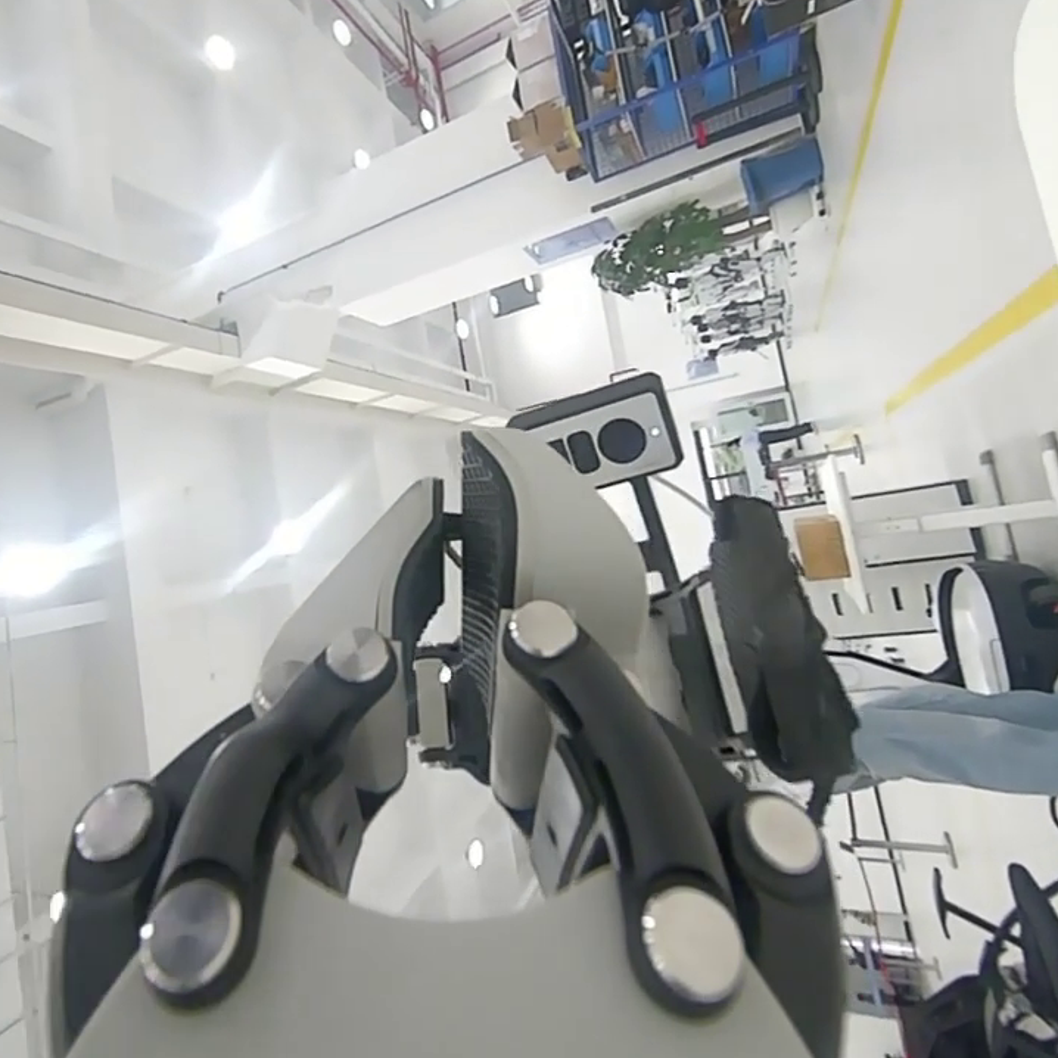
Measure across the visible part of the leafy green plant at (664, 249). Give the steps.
Actual size ≈ 109.6 cm
Endpoints: (602, 288), (716, 217)
Size in pixels = sqrt((716 - 602)^2 + (288 - 217)^2) = 134 px
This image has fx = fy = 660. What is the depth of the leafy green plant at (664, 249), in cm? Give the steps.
Distance from the camera = focal length * actual size / size in pixels = 660 * 109.6 / 134 = 539.8 cm
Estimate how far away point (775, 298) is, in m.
6.134
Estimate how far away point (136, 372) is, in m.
5.388
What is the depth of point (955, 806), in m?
3.589
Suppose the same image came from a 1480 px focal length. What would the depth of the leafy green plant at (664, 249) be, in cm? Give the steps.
Distance from the camera = focal length * actual size / size in pixels = 1480 * 109.6 / 134 = 1210.5 cm
